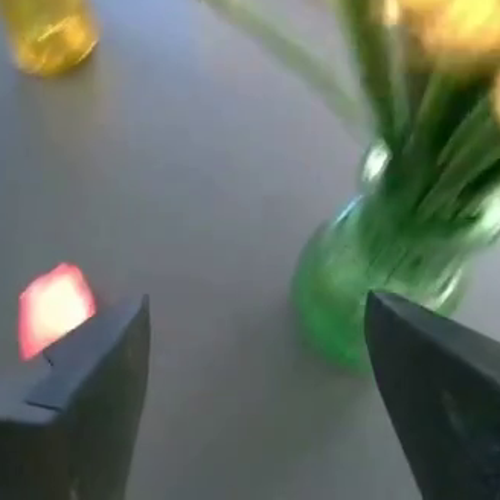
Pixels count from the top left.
Prompt: If the gripper were lined up over the yellow vase at column 37, row 12 but meant to reach the green vase at column 381, row 262, which way should it shift in the image, left or right?
Response: right

Prompt: If this photo were mirrored left-to-right, would the green vase at column 381, row 262 appear on the right or left of the yellow vase at column 37, row 12?
Response: left

Prompt: Sweeping a ruler's edge top-to-bottom across the picture, which object does it meet first, the yellow vase at column 37, row 12 or the green vase at column 381, row 262?
Response: the yellow vase

Prompt: If a ripple spread out evenly in all directions from the camera, which object would it pass first, the green vase at column 381, row 262 or the yellow vase at column 37, row 12?
Response: the green vase

